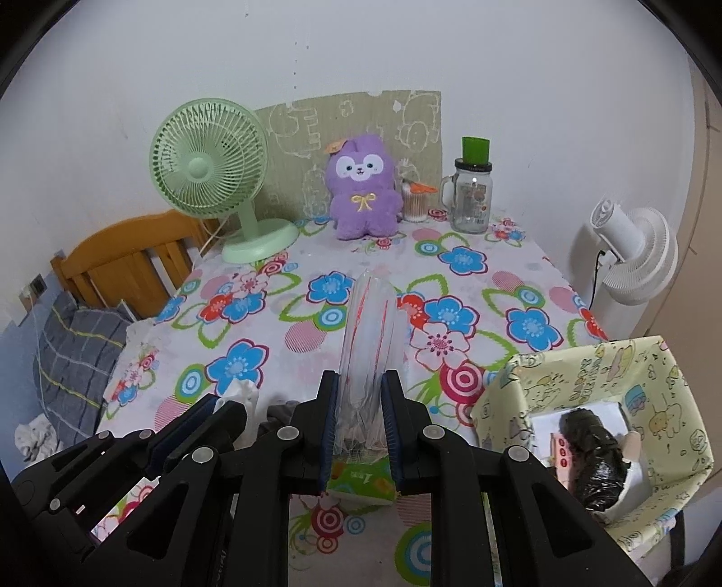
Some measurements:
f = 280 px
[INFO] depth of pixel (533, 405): 19 cm.
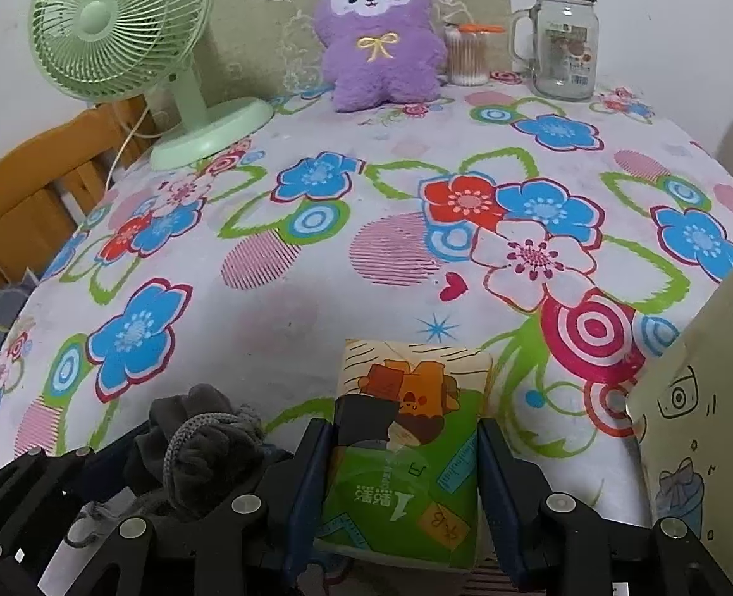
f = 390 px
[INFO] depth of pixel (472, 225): 22 cm.
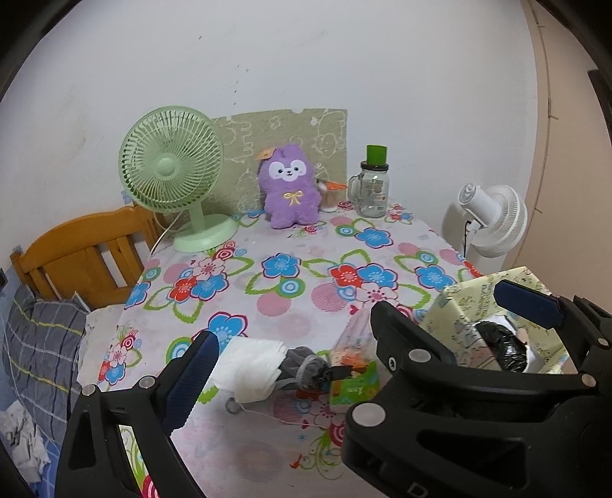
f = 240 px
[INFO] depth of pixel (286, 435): 20 cm.
